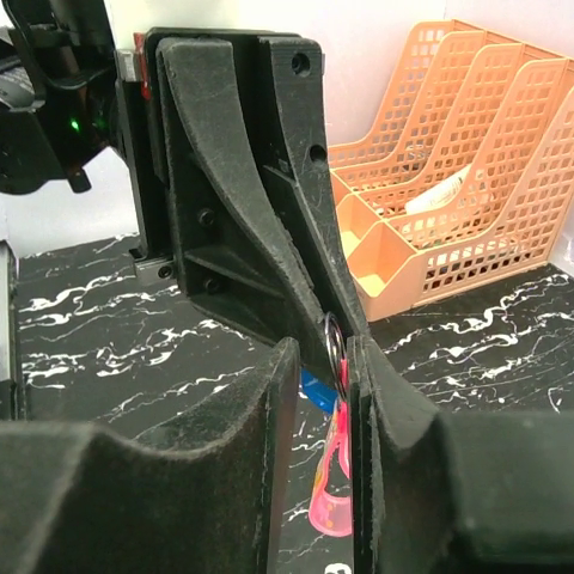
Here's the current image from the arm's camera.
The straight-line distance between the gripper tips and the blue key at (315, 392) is 1.2 inches.
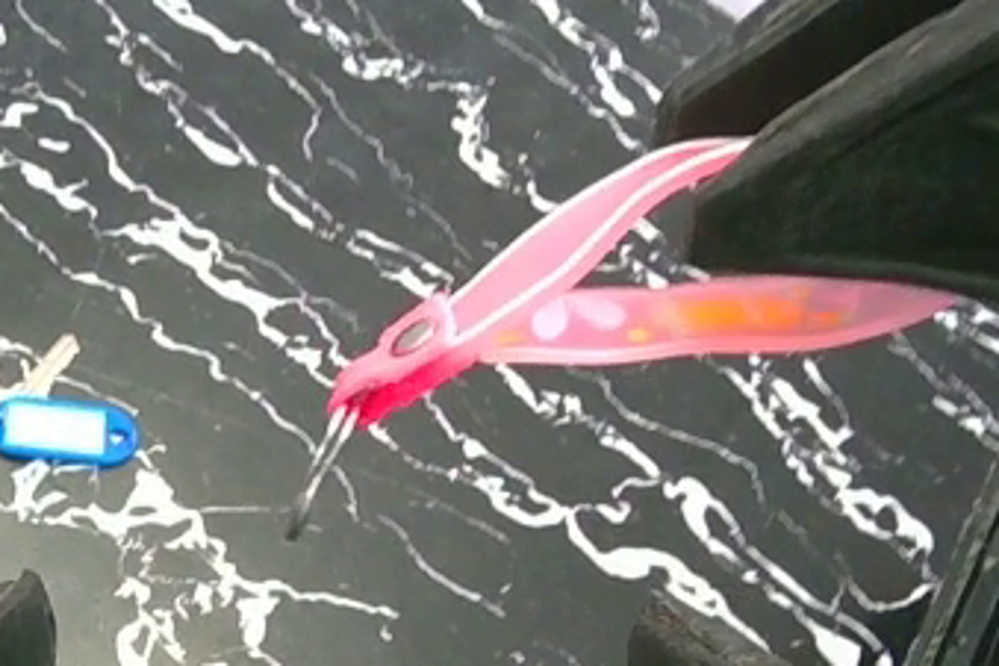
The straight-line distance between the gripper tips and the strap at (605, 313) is 2.3 inches.
